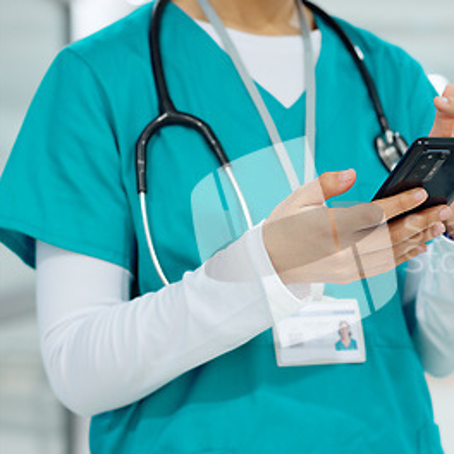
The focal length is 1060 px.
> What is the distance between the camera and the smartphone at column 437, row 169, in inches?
Around 39.6 in.
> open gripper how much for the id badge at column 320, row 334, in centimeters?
Just about 9.3 cm.
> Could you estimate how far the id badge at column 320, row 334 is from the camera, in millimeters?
The camera is 1139 mm from the id badge at column 320, row 334.
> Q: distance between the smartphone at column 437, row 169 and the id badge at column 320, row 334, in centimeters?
Roughly 24.6 cm in a straight line.
